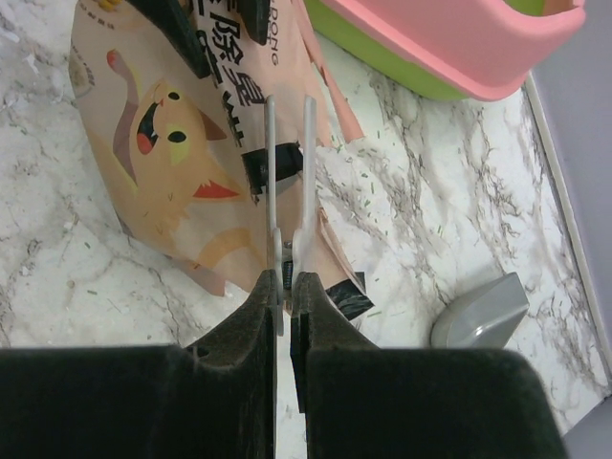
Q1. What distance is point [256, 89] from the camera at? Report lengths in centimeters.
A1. 19.4 cm

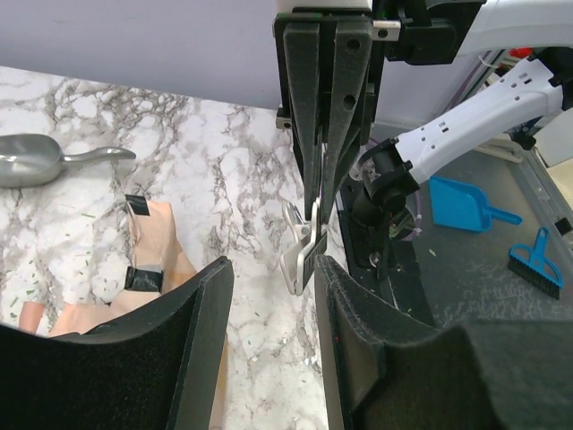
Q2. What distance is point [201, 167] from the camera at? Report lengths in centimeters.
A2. 58.5 cm

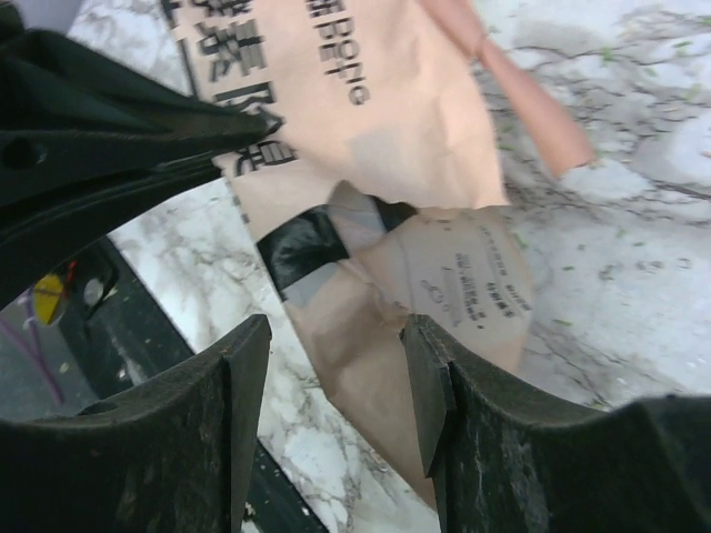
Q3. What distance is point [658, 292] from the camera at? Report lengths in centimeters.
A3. 22.9 cm

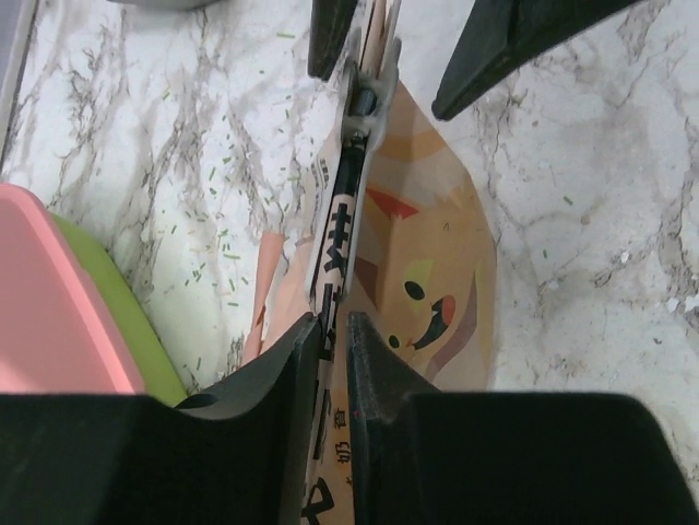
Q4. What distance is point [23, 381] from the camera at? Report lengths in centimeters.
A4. 23.4 cm

